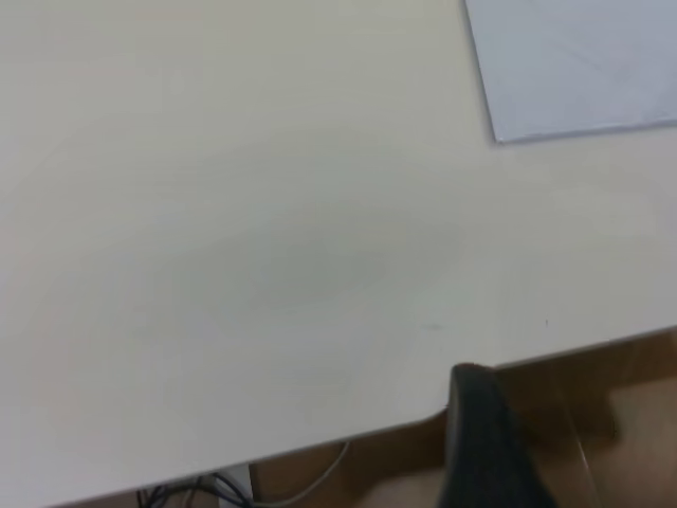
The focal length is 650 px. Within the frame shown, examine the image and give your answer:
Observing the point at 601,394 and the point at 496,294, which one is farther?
the point at 601,394

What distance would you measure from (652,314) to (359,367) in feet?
0.71

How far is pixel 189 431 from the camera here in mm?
450

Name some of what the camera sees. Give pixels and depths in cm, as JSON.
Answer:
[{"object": "bag", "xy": [572, 62], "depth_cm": 55.2}, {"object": "brownish floor", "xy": [634, 422], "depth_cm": 128.2}]

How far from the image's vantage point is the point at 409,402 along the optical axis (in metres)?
0.45

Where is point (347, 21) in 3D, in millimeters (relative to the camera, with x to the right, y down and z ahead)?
(2, -212, 575)

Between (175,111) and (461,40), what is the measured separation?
9.95 inches

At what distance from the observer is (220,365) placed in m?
0.47

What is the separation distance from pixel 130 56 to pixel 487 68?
30.7 centimetres

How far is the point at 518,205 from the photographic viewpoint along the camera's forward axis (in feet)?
1.66

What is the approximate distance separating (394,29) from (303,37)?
0.08m

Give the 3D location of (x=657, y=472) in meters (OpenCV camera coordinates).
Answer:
(0.596, 0.404, 1.252)

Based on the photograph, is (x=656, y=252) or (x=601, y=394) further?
(x=601, y=394)

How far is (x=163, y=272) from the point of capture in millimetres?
493

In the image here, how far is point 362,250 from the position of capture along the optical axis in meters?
0.50

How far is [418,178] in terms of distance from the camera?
1.698 ft

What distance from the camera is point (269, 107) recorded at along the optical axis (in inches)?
21.46
